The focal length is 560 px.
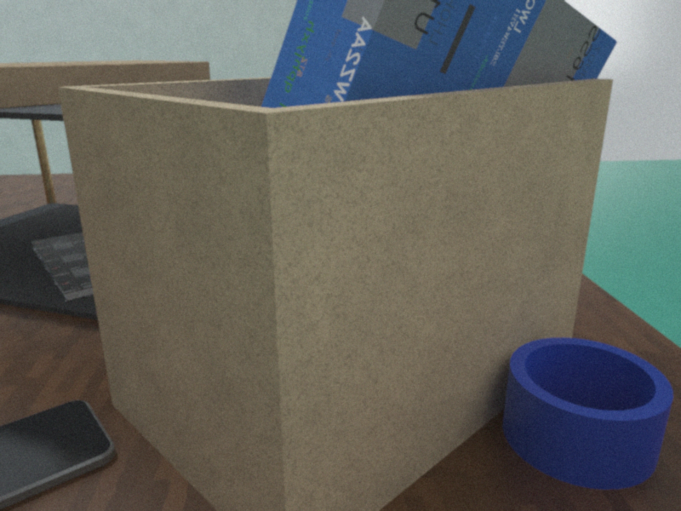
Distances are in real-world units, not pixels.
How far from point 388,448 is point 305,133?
0.18 m

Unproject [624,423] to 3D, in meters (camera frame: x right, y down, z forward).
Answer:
(0.157, 0.093, 0.307)

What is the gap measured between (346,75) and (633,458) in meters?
0.27

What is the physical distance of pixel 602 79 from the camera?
38.0 cm

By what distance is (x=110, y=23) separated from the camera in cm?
255.9

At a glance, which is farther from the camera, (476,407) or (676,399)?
(676,399)

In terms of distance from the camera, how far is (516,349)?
38.5 cm

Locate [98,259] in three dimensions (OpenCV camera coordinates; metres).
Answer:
(-0.151, 0.002, 0.348)

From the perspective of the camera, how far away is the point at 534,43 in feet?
1.08

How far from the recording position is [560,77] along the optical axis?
1.198 ft

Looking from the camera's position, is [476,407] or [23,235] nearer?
[476,407]

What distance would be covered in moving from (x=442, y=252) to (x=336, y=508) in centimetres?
14.0

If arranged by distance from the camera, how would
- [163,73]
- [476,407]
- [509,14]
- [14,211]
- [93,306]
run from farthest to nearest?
[14,211] → [163,73] → [93,306] → [476,407] → [509,14]

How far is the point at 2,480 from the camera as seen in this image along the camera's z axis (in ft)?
1.05

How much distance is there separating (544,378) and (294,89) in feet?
0.86

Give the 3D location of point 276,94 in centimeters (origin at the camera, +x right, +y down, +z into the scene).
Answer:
(-3.6, -8.9, 30.9)

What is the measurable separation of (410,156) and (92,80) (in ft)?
1.46

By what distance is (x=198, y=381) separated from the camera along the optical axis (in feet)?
0.93

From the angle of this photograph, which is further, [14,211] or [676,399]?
[14,211]

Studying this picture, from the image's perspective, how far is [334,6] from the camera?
0.28 metres

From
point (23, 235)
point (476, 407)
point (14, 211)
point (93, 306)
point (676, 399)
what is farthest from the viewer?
point (14, 211)

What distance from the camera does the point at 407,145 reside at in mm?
248

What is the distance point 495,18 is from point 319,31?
97mm
